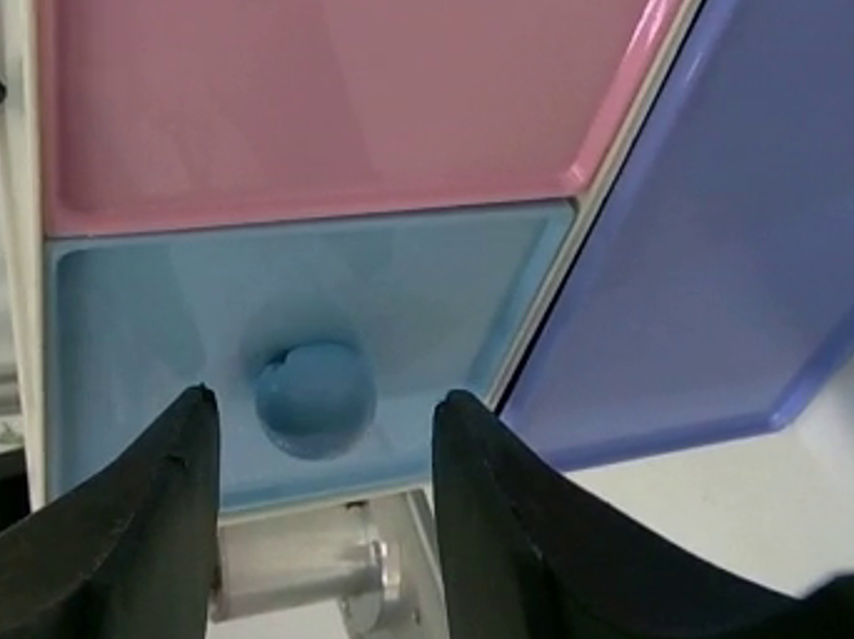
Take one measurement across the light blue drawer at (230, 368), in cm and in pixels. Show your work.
True span ~ 7.0 cm
Edge pixels: (51, 383), (506, 347)
Span in pixels = sqrt((506 - 51)**2 + (383 - 347)**2) = 456 px
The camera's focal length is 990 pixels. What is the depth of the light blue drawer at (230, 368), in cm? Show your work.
Depth = focal length * true span / span in pixels = 990 * 7.0 / 456 = 15.2 cm
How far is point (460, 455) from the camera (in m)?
0.12
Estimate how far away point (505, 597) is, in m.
0.09
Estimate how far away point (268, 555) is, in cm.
41.6
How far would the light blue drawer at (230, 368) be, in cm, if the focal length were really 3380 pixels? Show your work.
Depth = focal length * true span / span in pixels = 3380 * 7.0 / 456 = 51.9 cm
